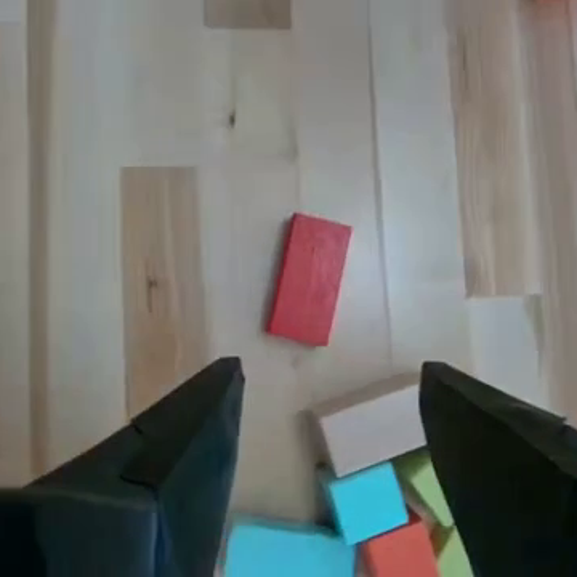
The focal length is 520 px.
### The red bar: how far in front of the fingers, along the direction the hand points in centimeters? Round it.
14 cm.

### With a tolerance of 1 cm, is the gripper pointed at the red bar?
No.

